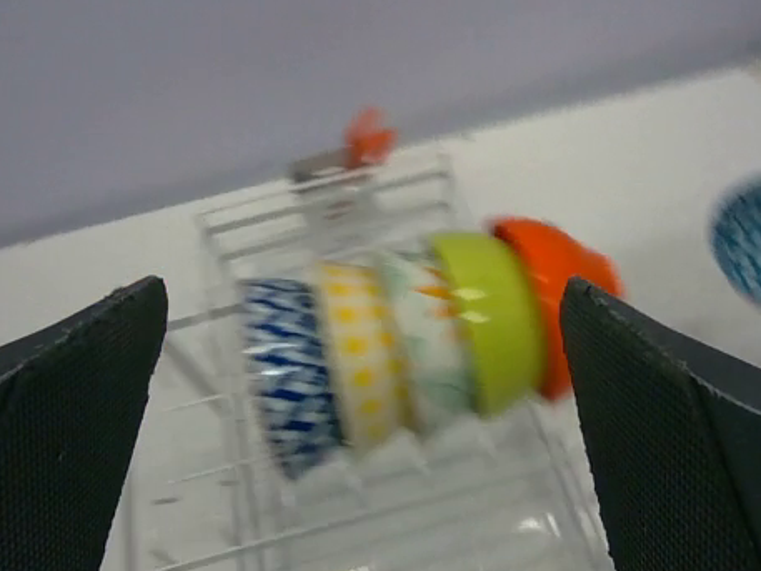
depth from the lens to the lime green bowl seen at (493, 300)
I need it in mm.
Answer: It's about 329 millimeters away.
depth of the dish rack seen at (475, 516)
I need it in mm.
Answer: It's about 568 millimeters away.
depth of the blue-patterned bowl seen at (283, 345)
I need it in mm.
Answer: It's about 326 millimeters away.
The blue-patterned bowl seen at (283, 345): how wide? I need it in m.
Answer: I'd put it at 0.04 meters.
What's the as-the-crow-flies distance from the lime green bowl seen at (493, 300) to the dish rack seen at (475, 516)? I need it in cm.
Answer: The distance is about 33 centimeters.
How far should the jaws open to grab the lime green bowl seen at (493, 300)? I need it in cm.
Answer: That'd be about 4 centimeters.
